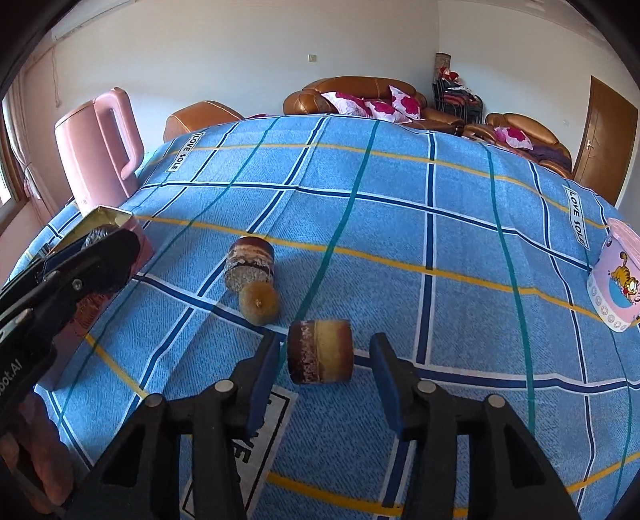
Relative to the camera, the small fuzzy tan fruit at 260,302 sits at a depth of 14 centimetres.
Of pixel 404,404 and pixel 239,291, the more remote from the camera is pixel 239,291.
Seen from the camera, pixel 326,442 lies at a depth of 10 centimetres.
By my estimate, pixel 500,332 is 13 centimetres from the camera.
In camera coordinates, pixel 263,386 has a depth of 8 centimetres.
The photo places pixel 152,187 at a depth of 32 centimetres.
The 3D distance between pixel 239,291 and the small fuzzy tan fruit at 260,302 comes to 2 centimetres.
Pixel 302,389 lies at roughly 12 centimetres from the camera.
